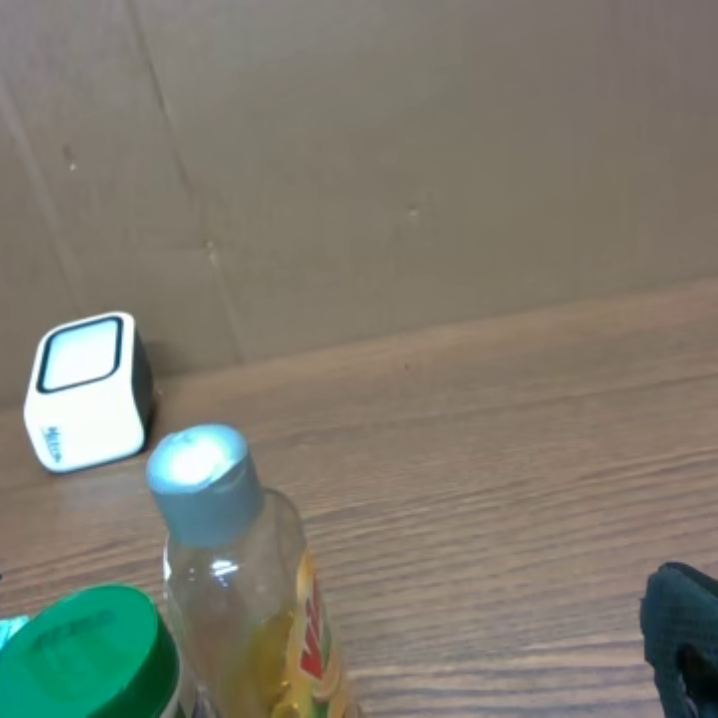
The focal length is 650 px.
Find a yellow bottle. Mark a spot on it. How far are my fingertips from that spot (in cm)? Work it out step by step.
Where the fingertips would meet: pixel (333, 593), depth ≈ 9.5 cm
Yellow bottle: pixel (242, 587), depth ≈ 19.3 cm
Forward = object depth - fingertip depth = 19.3 - 9.5 = 9.8 cm
Right of the fingertips ≈ -2.7 cm
Down from the fingertips ≈ 3.4 cm
Distance = sqrt(forward^2 + right^2 + down^2) = sqrt(9.8^2 + (-2.7)^2 + 3.4^2) = 10.7 cm
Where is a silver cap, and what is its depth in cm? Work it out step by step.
Position in the image: (202, 471)
Opposite edges: (185, 429), (223, 542)
Span in the image = sqrt((223 - 185)^2 + (542 - 429)^2) = 119 px
Actual span ≈ 3.5 cm
Distance = focal length * actual span / span in the image = 650 * 3.5 / 119 = 19.1 cm
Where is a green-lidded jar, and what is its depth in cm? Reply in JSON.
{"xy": [86, 665], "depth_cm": 23.3}
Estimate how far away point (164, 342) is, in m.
0.660
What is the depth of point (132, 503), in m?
0.472
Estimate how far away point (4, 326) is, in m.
0.665
